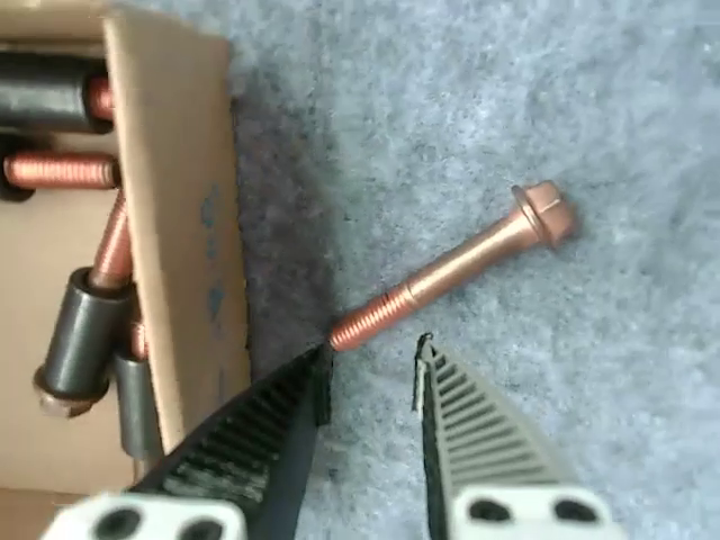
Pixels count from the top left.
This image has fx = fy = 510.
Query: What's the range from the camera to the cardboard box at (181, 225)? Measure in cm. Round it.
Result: 10
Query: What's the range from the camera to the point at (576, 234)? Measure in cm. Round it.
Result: 14
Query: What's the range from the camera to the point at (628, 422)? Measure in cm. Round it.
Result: 16
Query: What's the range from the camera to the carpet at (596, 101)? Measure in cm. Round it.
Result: 12
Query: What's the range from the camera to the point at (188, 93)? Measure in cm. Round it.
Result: 10
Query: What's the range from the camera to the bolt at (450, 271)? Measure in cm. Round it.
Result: 13
